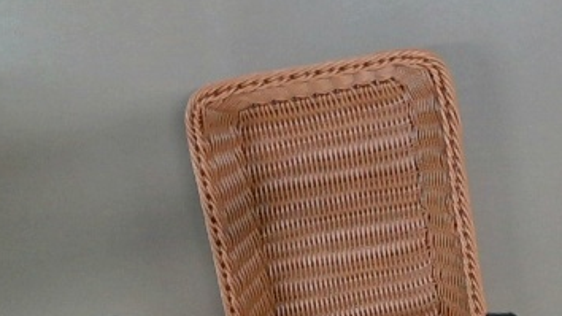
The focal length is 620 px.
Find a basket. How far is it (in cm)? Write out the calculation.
Location: (329, 164)
Edges: (215, 258), (470, 214)
Apparent size = sqrt((470 - 215)**2 + (258 - 214)**2) = 259 px
Actual size ~ 24.2 cm
Depth = focal length * actual size / apparent size = 620 * 24.2 / 259 = 57.9 cm
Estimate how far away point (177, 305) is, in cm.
65.1
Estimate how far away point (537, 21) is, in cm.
60.0
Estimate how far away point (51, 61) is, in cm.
61.6
